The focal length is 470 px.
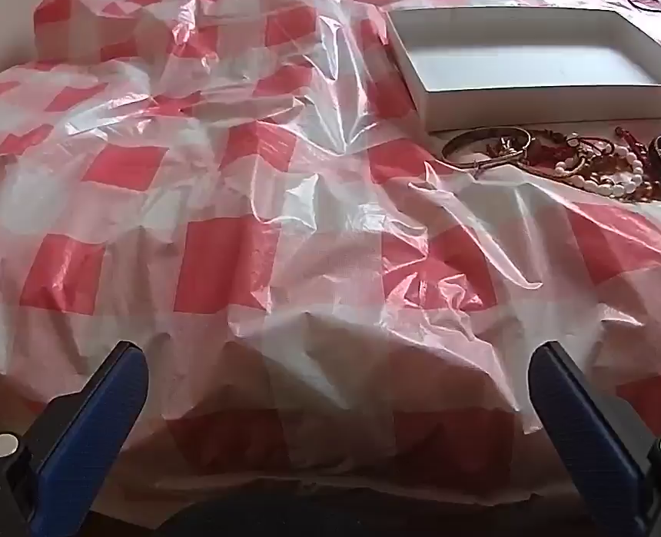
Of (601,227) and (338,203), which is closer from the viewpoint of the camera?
(601,227)

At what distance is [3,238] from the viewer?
0.263 metres

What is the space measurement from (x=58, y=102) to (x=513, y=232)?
0.417 meters

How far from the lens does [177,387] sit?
0.221 meters

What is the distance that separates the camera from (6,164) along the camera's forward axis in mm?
287

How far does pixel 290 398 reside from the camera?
0.704 feet

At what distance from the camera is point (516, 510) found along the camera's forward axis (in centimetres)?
22.0

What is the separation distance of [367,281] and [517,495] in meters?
0.136

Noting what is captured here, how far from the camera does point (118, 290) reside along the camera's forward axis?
0.250 metres

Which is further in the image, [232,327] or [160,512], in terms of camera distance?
[160,512]

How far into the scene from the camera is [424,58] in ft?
1.400

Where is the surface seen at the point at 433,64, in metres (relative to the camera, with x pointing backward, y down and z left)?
(-0.421, -0.196, -0.101)

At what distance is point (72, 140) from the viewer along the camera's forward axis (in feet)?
1.088

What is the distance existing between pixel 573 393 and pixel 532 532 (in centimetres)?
22.1

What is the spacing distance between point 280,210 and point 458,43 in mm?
316

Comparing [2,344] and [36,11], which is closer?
[2,344]

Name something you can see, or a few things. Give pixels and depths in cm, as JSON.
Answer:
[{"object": "crinkled red-and-white checked plastic sheet", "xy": [260, 205], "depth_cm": 26.3}]

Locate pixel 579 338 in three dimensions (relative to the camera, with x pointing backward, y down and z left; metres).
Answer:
(-0.199, 0.035, -0.115)
